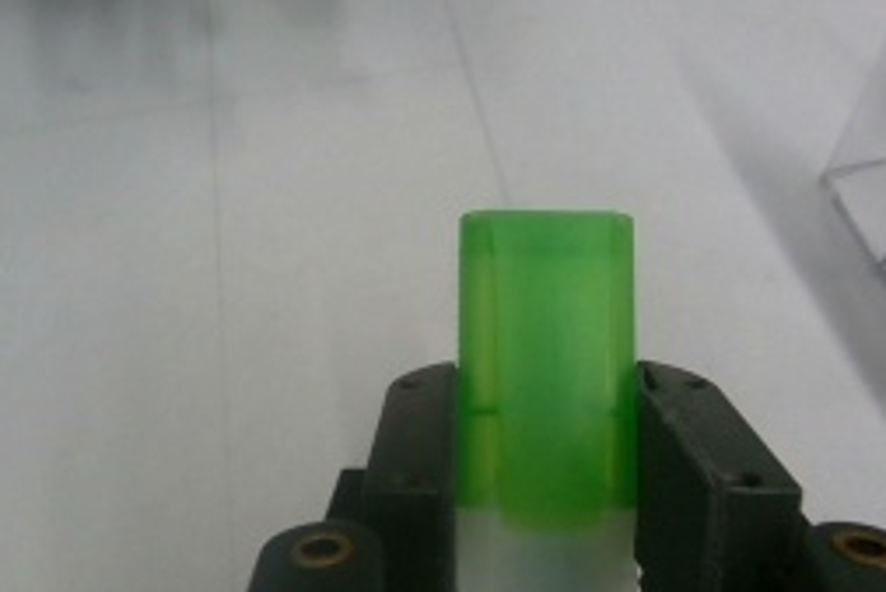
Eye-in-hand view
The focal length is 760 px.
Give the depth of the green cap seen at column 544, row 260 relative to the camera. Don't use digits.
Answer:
Four inches
